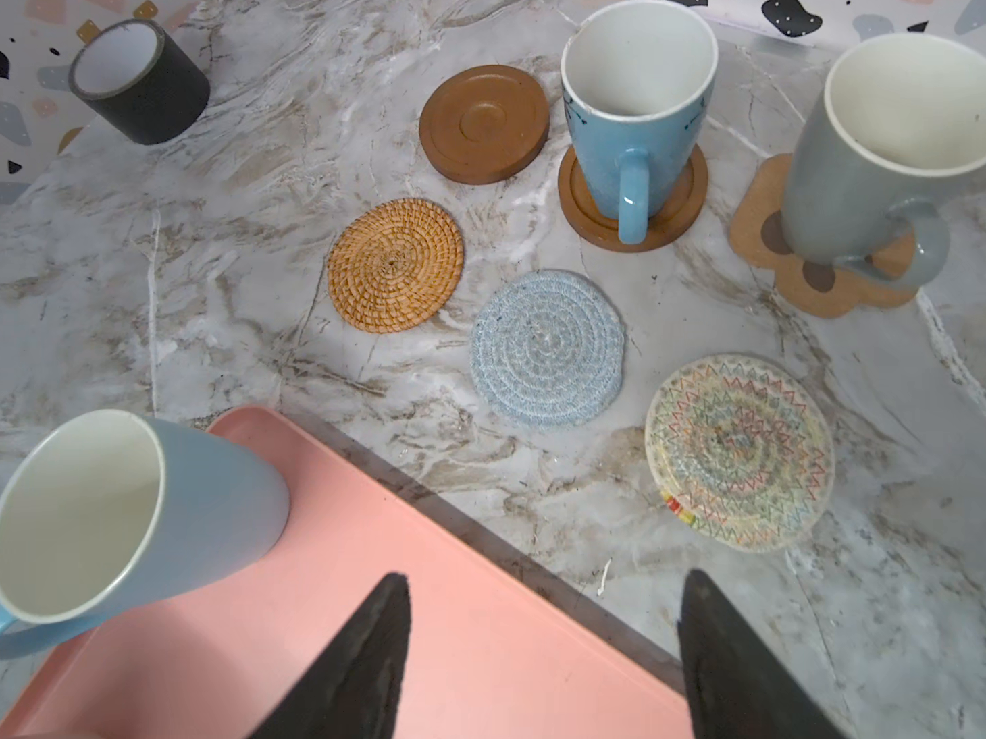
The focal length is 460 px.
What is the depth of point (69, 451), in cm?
21.9
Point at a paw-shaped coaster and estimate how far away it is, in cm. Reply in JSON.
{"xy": [812, 288], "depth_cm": 29.4}
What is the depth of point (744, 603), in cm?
24.6
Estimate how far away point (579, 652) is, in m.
0.246
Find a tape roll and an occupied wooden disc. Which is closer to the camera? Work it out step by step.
Tape roll: at (150, 96), depth ≈ 39.9 cm
Occupied wooden disc: at (684, 214), depth ≈ 31.9 cm
Compare the depths: 31.9 < 39.9
Answer: occupied wooden disc
